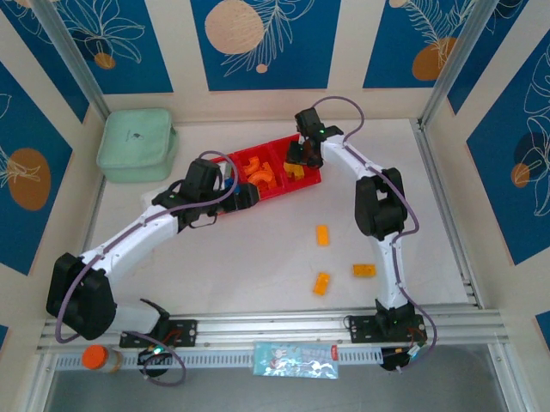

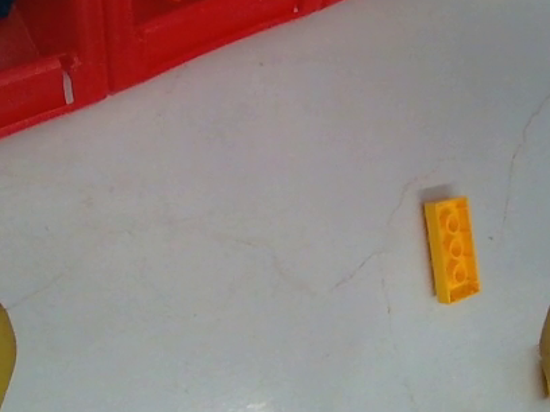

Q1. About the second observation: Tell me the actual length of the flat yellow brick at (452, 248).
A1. 0.065 m

